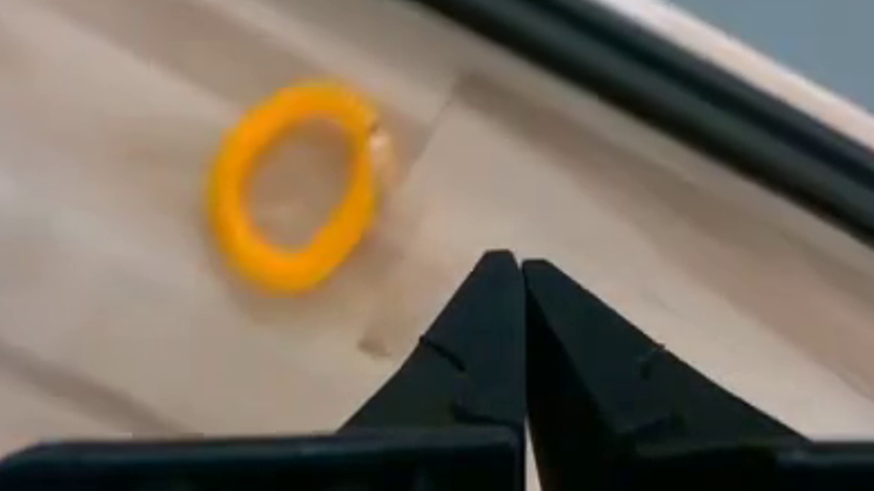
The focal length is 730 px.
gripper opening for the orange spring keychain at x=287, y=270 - 2.7 inches
